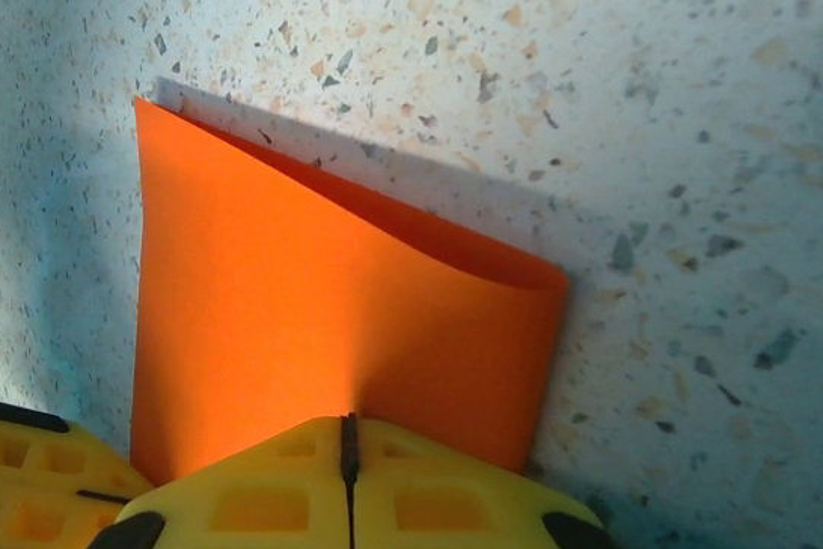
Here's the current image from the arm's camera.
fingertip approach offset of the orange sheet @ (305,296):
15 mm
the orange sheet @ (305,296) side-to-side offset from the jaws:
left 8 mm
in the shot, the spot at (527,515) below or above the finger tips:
below
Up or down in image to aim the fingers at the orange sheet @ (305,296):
up
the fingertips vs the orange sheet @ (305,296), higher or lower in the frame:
lower
